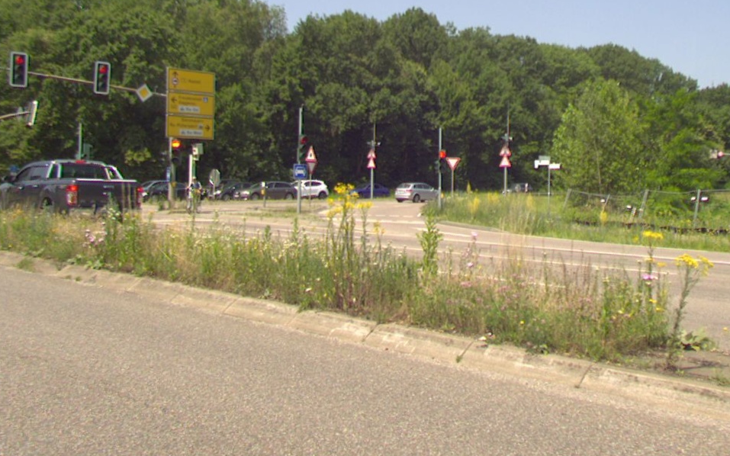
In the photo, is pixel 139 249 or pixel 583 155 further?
pixel 583 155

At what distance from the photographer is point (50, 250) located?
11.6 metres

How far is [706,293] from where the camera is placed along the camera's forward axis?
35.9ft

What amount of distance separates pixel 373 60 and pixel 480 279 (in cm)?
6824

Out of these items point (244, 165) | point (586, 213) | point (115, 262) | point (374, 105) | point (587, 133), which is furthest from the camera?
point (374, 105)

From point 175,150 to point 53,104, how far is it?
1033 centimetres

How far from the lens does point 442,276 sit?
12139 millimetres

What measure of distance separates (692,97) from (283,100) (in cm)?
4069

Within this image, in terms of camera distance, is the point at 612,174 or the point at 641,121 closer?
the point at 612,174

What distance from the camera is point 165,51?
221ft

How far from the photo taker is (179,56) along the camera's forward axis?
67.0 meters

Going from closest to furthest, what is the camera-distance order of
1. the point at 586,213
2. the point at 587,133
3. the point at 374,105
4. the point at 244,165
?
the point at 587,133
the point at 586,213
the point at 244,165
the point at 374,105

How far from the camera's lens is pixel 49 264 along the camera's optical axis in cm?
1150

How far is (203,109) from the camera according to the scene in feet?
119

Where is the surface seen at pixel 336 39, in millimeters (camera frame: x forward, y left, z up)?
(77858, 2850, 18982)

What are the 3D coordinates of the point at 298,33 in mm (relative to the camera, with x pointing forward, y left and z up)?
(76019, 6636, 19037)

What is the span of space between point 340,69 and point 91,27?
23584 millimetres

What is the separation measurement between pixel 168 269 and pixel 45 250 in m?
3.24

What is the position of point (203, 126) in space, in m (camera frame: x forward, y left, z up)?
(36.31, 7.57, 4.70)

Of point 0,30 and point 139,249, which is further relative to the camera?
point 0,30

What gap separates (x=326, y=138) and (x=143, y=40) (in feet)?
65.6

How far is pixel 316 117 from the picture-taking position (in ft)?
243

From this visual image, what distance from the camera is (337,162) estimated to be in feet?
257
